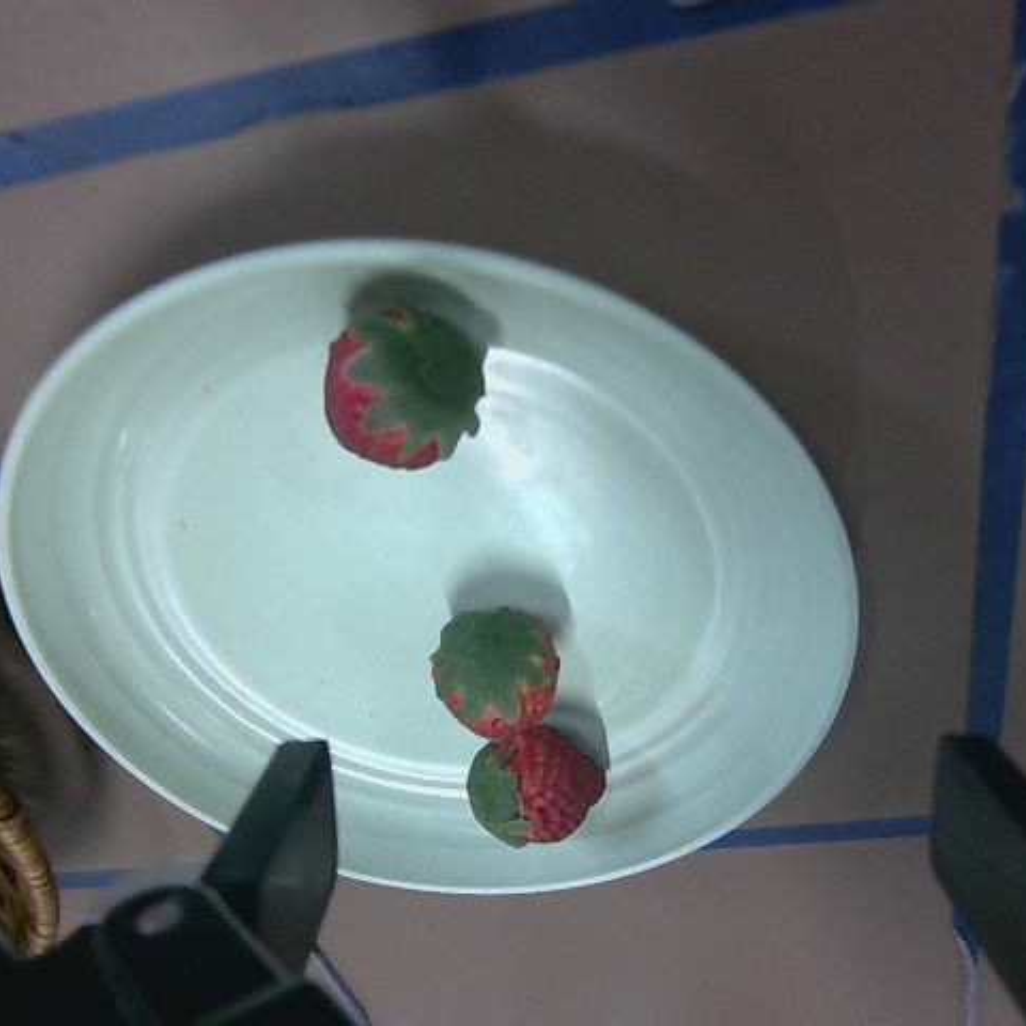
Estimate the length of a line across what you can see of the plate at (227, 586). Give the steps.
True span ≈ 19.2 cm
Edges: (22, 410), (832, 716)
Span in pixels = √((832 − 22)² + (716 − 410)²) = 866 px
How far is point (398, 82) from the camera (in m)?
0.179
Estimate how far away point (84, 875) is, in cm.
35.1
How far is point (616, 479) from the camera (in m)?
0.224
